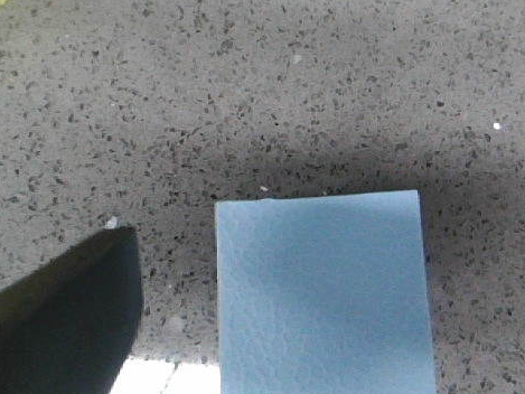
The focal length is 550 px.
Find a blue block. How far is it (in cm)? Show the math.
Position in the image: (325, 316)
Opposite edges: (219, 311), (426, 299)
Size in pixels = √((426 - 219)² + (311 - 299)²) = 207 px
Physical size ≈ 5.9 cm
Depth = focal length × physical size / size in pixels = 550 × 5.9 / 207 = 15.7 cm
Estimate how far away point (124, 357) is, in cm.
9.3
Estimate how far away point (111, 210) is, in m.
0.21
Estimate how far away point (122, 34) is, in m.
0.23
